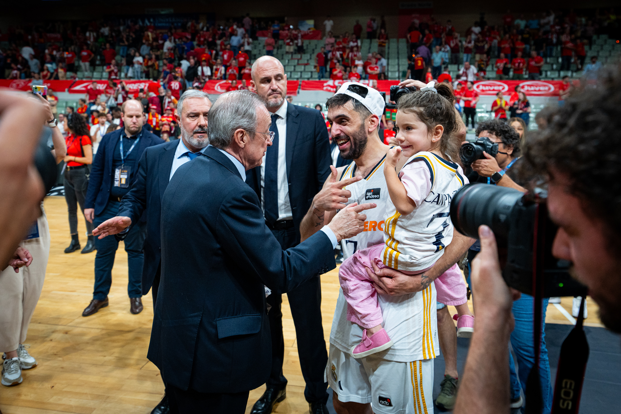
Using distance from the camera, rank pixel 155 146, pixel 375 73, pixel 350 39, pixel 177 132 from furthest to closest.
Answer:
pixel 350 39
pixel 375 73
pixel 177 132
pixel 155 146

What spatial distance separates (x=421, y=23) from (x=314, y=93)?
7.28 meters

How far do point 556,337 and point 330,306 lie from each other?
6.24 ft

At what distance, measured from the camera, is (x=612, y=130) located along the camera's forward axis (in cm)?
60

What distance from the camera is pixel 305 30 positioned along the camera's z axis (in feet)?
66.3

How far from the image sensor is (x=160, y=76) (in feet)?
55.9

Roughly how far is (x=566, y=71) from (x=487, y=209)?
53.8 ft

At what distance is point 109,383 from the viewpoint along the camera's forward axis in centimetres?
277

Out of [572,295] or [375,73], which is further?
[375,73]

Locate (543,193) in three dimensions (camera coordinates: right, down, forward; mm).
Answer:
(433, -25, 785)

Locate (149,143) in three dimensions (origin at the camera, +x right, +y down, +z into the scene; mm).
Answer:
(-1476, -578, 3863)

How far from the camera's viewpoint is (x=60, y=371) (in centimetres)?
290

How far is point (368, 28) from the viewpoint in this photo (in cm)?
1864

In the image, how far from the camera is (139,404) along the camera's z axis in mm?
2568

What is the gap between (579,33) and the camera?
15297 mm

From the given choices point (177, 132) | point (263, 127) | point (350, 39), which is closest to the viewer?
point (263, 127)

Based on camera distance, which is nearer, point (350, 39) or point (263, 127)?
point (263, 127)

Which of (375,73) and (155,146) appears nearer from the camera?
(155,146)

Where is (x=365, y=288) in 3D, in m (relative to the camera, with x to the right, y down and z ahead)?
(0.23, 0.34, 1.78)

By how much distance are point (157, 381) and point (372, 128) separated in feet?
7.16

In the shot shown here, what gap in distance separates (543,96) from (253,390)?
42.4 ft

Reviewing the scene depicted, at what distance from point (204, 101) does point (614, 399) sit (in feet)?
10.2

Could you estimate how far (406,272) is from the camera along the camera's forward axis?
170cm
